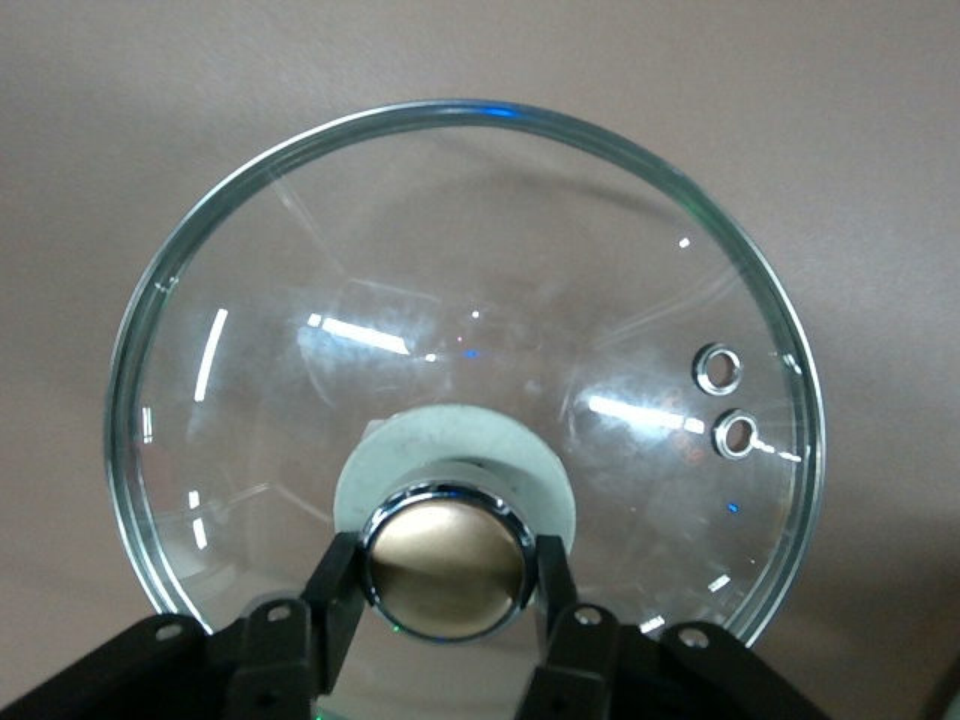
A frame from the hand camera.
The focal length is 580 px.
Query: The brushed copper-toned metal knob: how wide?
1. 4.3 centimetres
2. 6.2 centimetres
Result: 1
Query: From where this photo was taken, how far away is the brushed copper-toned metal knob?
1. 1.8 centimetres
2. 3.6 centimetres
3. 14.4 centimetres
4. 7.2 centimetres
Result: 3
